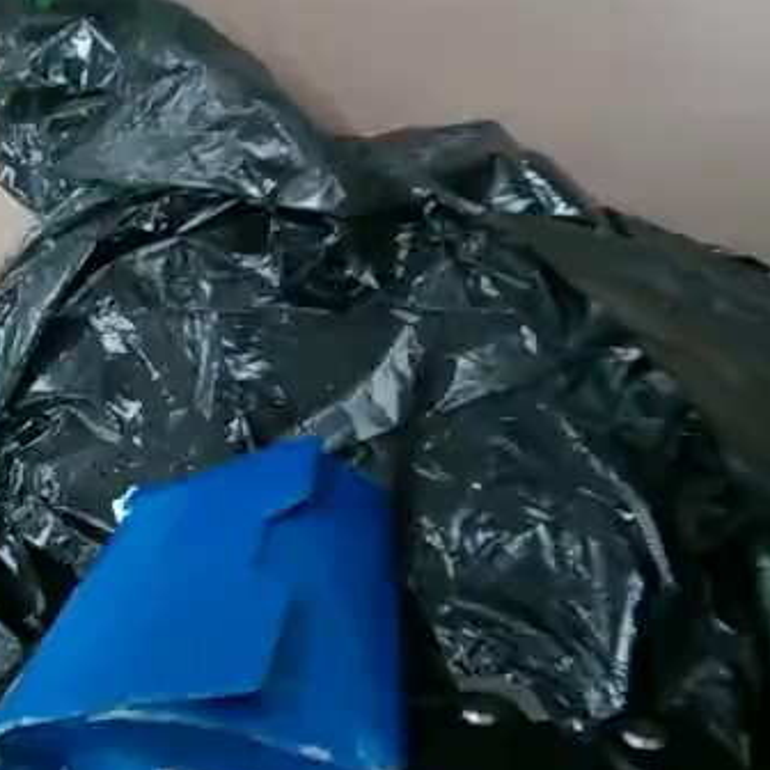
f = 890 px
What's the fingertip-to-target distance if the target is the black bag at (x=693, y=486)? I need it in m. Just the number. 0.108
